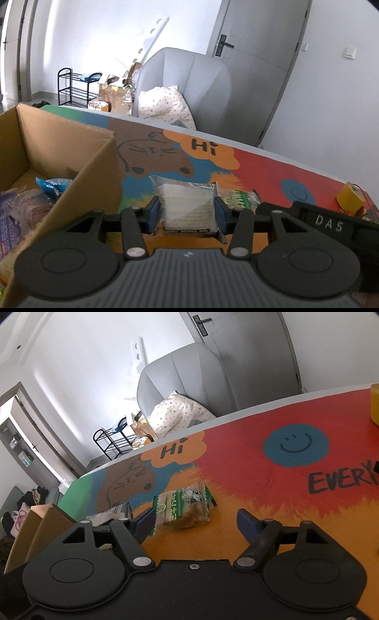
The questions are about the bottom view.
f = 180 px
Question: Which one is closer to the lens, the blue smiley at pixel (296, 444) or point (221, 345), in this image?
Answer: the blue smiley at pixel (296, 444)

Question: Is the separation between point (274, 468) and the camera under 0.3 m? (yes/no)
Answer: yes

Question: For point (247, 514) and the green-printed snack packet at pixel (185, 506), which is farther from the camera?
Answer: the green-printed snack packet at pixel (185, 506)

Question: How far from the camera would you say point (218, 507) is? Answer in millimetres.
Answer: 201 mm

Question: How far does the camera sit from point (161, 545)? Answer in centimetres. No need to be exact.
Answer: 19 cm

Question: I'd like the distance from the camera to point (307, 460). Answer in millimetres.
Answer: 186 mm

